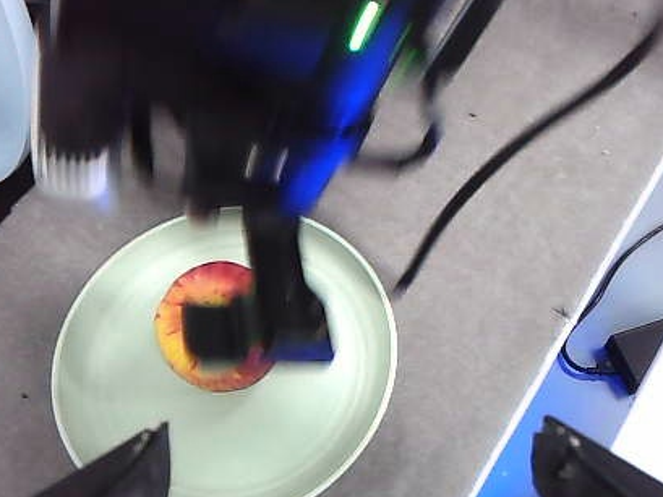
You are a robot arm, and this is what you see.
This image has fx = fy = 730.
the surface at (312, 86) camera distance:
0.21 metres
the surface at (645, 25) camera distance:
0.56 metres
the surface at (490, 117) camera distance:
0.52 metres
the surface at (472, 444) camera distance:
0.41 metres
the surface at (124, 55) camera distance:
0.19 metres
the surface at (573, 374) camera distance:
1.18 metres
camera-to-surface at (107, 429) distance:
0.43 metres
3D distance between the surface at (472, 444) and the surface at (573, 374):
0.84 metres
